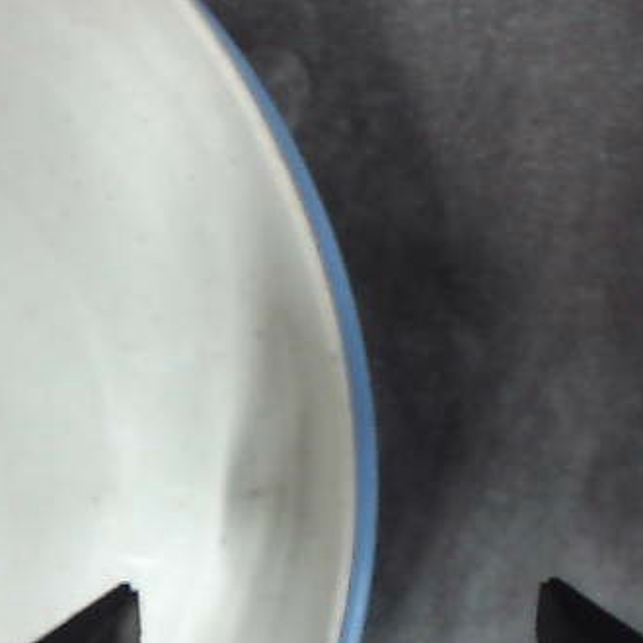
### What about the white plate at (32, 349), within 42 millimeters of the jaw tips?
No

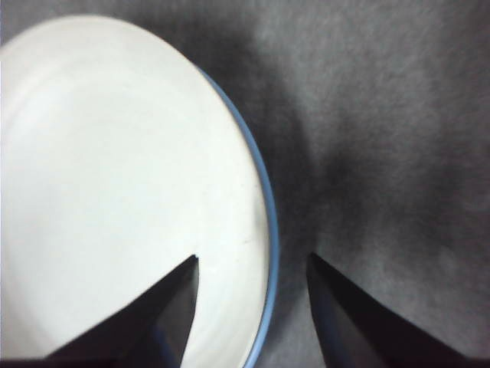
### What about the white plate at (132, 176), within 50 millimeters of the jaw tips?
No

